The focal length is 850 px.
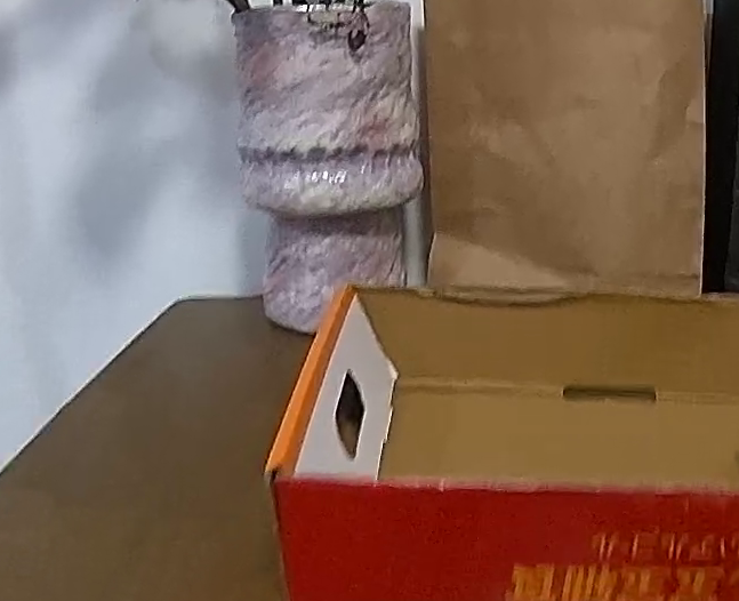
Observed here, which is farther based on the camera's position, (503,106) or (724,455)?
(503,106)

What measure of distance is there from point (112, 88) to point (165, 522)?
1.474 feet

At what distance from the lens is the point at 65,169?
0.743 m

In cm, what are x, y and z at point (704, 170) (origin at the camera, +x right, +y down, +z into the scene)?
(23.9, -10.2, 58.3)

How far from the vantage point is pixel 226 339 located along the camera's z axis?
0.626m

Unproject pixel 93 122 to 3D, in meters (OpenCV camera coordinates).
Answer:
(-0.242, -0.166, 0.724)

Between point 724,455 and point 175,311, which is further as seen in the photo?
point 175,311

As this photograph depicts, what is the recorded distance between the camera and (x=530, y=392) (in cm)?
51.6

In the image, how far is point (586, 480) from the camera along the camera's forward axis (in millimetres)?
424

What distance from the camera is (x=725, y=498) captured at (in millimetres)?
280

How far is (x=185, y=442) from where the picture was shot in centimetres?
47.5

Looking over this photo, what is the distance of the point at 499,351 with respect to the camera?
0.513 metres

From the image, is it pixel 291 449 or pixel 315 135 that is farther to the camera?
pixel 315 135

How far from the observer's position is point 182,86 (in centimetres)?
70.2

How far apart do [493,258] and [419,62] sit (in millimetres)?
163

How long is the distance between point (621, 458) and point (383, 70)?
11.79 inches

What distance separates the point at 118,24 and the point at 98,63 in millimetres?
39

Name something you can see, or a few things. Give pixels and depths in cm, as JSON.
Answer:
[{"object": "brown paper bag", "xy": [564, 134], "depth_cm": 59.3}, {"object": "red cardboard box", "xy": [656, 557], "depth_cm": 29.2}]
